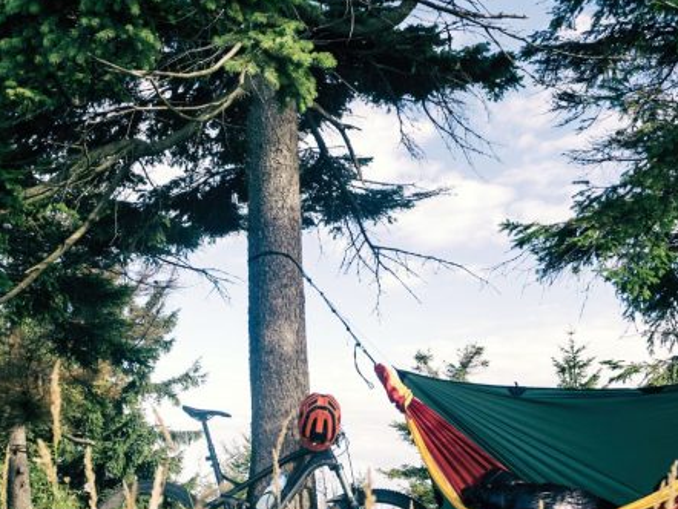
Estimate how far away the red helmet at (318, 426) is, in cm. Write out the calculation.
Edges: (318, 392), (318, 453)
Physical size ≈ 30.6 cm
Size in the image = 453 − 392 = 61 px
Focal length ≈ 760 px
Depth = focal length × physical size ÷ size in the image = 760 × 30.6 ÷ 61 = 381.2 cm
